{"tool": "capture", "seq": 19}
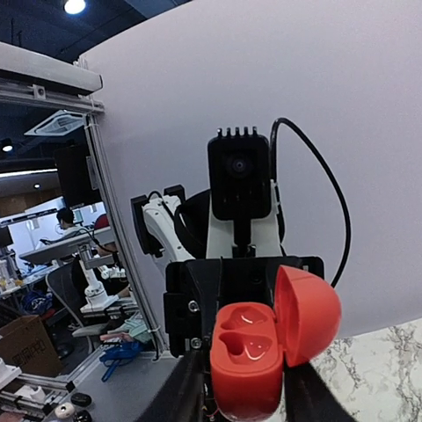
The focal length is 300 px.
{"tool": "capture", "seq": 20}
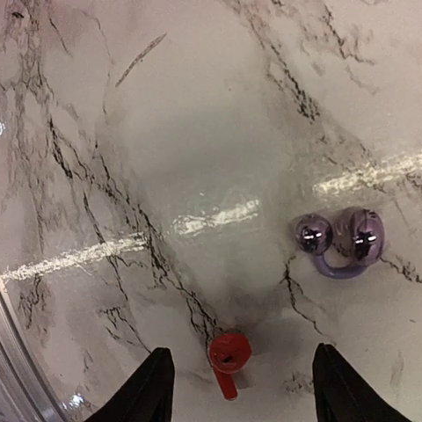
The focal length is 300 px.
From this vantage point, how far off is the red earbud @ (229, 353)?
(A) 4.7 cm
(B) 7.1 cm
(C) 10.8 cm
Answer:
C
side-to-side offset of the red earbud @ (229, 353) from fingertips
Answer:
Left by 0.6 cm.
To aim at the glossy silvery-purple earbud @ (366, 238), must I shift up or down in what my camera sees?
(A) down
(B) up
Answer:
B
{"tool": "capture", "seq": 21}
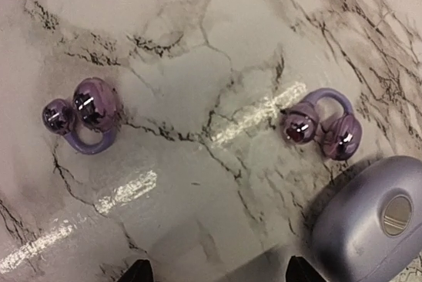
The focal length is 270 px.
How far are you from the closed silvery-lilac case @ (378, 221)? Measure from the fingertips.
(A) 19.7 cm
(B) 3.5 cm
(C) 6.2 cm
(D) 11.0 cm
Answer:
C
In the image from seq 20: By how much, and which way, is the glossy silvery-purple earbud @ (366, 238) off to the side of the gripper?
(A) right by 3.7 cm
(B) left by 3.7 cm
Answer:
A
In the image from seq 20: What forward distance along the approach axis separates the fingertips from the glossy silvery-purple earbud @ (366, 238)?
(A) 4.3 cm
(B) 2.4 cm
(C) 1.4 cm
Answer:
C
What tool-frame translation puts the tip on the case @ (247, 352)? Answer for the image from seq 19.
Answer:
Right by 0.1 cm, up by 1.4 cm and back by 0.6 cm.
